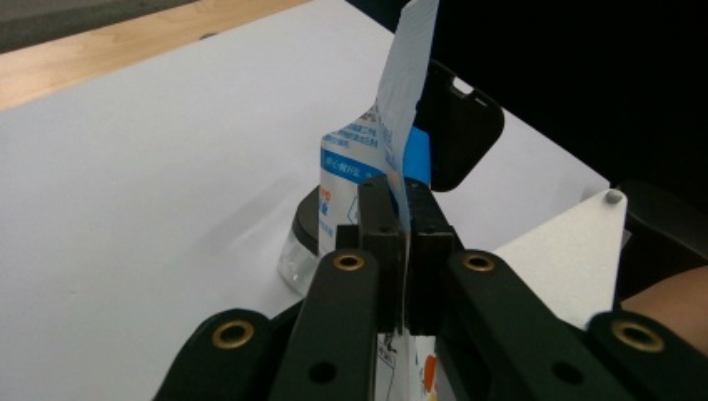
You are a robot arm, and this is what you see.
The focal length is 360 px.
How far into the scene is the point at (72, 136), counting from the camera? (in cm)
about 29.4 cm
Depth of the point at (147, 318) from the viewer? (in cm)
about 23.5 cm
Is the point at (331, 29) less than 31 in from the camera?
yep
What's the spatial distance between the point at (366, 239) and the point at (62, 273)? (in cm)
about 24.9 cm
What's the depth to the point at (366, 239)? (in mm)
about 82 mm
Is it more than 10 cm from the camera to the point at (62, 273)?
yep
